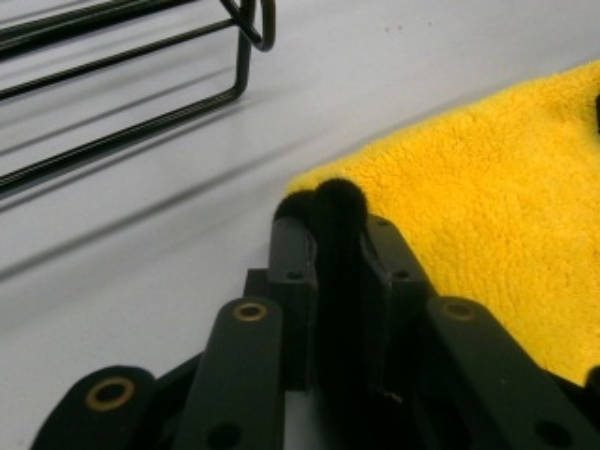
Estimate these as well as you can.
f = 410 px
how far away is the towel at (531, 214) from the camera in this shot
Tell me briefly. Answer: 10.2 centimeters or so.
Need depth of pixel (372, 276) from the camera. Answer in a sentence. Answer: I'd estimate 7.9 centimeters.
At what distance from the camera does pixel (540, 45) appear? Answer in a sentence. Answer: Pixel (540, 45) sits about 17.7 centimeters away.
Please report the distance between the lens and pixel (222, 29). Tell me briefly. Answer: Somewhere near 15.1 centimeters.
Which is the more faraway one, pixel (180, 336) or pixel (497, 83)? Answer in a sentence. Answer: The more distant is pixel (497, 83).
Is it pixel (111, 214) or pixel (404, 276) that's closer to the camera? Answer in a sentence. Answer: It looks like pixel (404, 276) is nearer.
